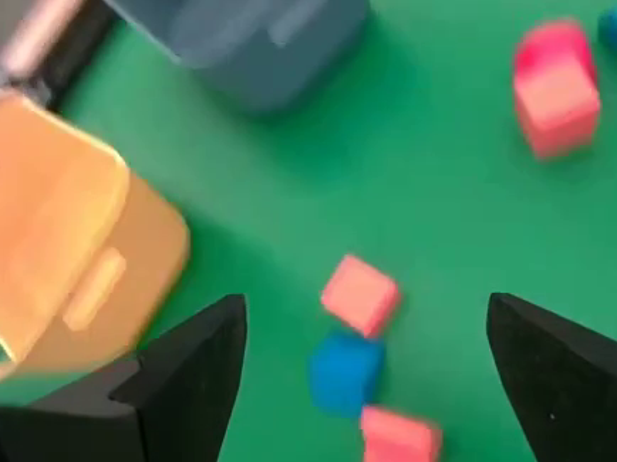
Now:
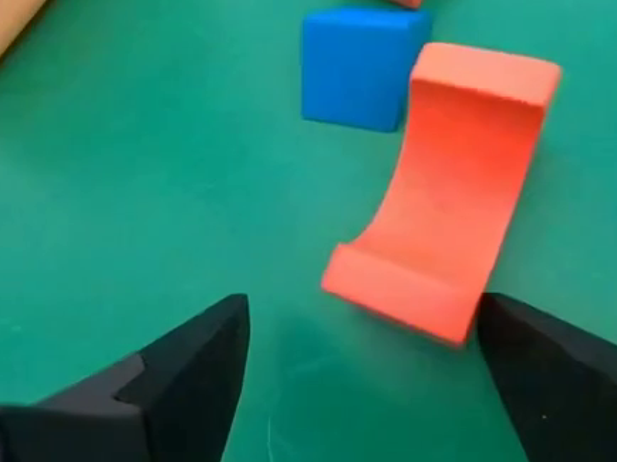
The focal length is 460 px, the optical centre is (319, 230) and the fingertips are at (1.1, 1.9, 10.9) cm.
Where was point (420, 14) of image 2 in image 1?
[374, 347]
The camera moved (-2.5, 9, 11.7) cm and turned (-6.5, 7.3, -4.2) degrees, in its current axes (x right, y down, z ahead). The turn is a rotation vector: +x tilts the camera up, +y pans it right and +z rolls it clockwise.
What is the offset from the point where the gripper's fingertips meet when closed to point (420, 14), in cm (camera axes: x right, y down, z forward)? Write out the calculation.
In image 1: (374, 347)
Lens distortion: small
With the camera's turn undone = (374, 347) rotated by (6.5, -7.3, 4.2) degrees = (308, 294)
Shift in y = 294 − 14 = 280 px
Pixels from centre = 294 − 230 = 64 px
Depth = (focal length × move down − pixels from centre × move ahead) ÷ shift = (460 × 9 − 64 × 11.7) ÷ 280 = (4140 − 748.8) ÷ 280 = 3391.2 ÷ 280 = 12.1 cm
Right of the camera = (x − centre x) × depth ÷ focal length = (420 − 319) × 12.1 ÷ 460 = 2.7 cm
Down from the camera = (y − centre y) × depth ÷ focal length = (14 − 230) × 12.1 ÷ 460 = -5.7 cm
From the fingertips = (right, down, depth) − fingertips = (2.7, -5.7, 12.1) − (1.1, 1.9, 10.9) = (1.6, -7.6, 1.2) cm
Between the fingers? no
